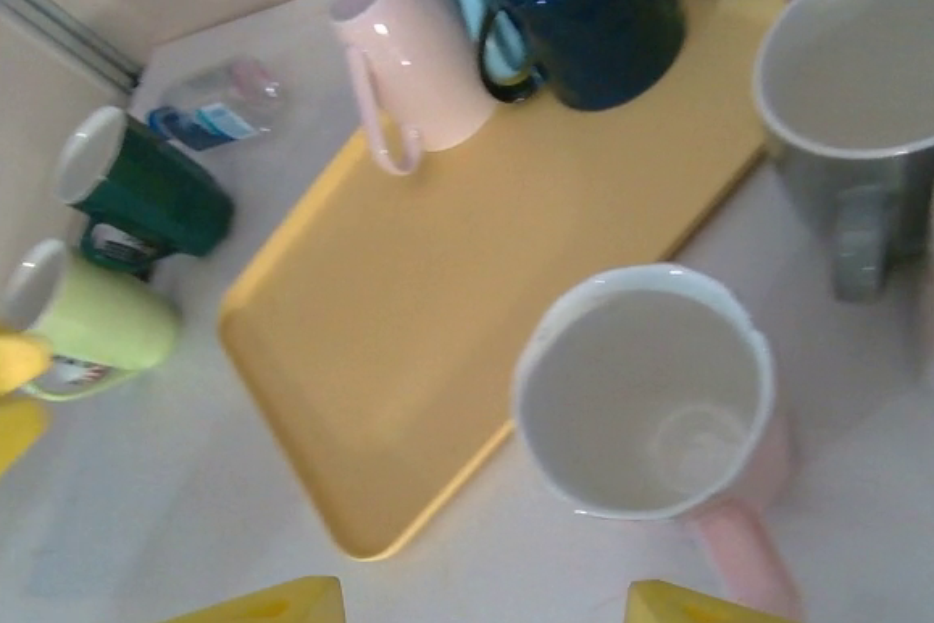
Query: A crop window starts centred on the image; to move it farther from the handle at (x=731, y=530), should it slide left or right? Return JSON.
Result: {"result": "left"}
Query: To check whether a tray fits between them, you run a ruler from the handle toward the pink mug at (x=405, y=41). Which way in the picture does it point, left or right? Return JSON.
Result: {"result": "left"}
